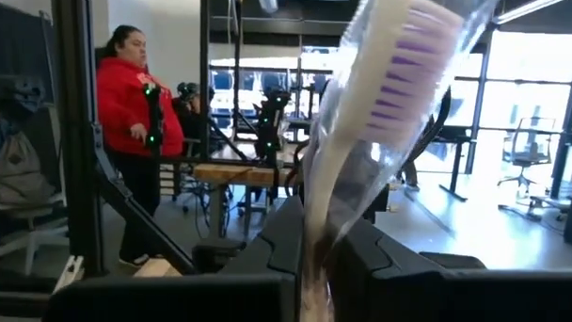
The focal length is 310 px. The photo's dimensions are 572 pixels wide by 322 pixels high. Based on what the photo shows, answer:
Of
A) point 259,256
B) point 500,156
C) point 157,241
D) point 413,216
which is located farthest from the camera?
point 500,156

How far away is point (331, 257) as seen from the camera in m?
0.083

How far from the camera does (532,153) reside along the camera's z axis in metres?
3.456

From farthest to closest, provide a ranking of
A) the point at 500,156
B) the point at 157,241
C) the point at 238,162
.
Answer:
the point at 500,156 > the point at 238,162 > the point at 157,241

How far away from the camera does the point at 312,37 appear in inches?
139.91

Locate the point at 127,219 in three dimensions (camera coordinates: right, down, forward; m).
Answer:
(-0.206, 0.076, 0.396)

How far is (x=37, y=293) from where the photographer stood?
0.470 metres

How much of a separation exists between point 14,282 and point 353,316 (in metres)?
0.631

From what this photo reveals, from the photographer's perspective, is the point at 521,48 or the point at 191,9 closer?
the point at 191,9

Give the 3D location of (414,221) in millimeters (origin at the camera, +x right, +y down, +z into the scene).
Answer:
(1179, 556, 2792)

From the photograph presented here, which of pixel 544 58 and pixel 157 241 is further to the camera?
pixel 544 58

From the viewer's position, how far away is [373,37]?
69 mm

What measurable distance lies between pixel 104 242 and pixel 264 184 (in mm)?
953

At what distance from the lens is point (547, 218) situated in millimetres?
2992

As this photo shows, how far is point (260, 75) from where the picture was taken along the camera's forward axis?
11.212ft

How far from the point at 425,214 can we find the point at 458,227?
0.323 metres

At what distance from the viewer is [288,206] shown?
0.096m

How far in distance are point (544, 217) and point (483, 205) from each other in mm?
532

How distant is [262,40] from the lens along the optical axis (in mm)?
3559

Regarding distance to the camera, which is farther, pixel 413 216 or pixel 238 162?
pixel 413 216

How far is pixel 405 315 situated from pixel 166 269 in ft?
1.919

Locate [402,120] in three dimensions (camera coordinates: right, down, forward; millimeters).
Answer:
(28, -10, 74)

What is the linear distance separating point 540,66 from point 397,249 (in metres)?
4.659
